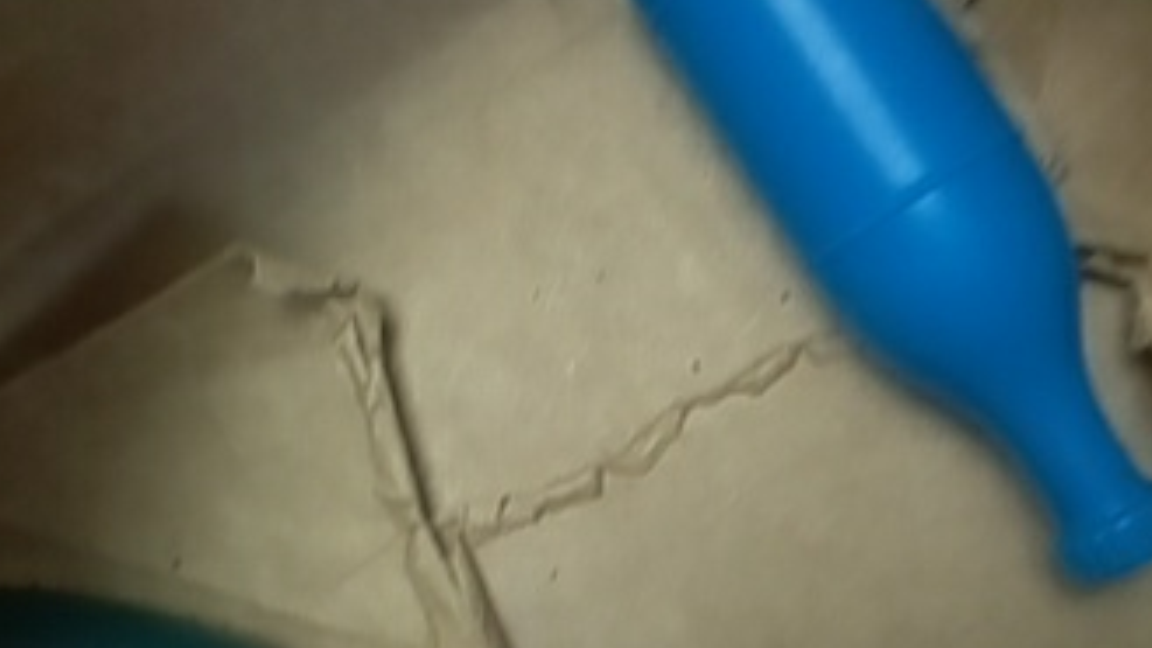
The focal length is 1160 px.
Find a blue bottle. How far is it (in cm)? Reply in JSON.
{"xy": [866, 127], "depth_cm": 14.5}
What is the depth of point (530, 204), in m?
0.18
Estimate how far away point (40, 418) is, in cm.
19.0
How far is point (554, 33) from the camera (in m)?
0.18
